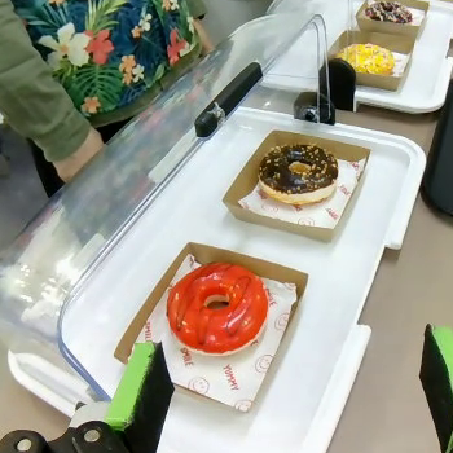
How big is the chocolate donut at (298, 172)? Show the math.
Actual size ≈ 9.1 cm
Opposite edges: (259, 174), (337, 174)
Size in pixels = 337 - 259 = 78 px
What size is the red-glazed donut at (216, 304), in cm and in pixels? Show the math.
Actual size ≈ 9.3 cm
Opposite edges: (167, 308), (267, 308)
Size in pixels = 267 - 167 = 100 px
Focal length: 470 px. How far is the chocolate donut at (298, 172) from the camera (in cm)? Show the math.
Depth = focal length * actual size / size in pixels = 470 * 9.1 / 78 = 54.8 cm
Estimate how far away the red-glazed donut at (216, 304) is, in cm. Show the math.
Depth = focal length * actual size / size in pixels = 470 * 9.3 / 100 = 43.7 cm
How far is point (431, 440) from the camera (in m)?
0.339
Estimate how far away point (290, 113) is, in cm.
67.3
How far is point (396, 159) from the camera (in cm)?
57.7
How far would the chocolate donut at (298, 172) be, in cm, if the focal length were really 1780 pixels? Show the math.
Depth = focal length * actual size / size in pixels = 1780 * 9.1 / 78 = 207.7 cm
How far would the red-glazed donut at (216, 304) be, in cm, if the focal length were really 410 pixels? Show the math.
Depth = focal length * actual size / size in pixels = 410 * 9.3 / 100 = 38.1 cm
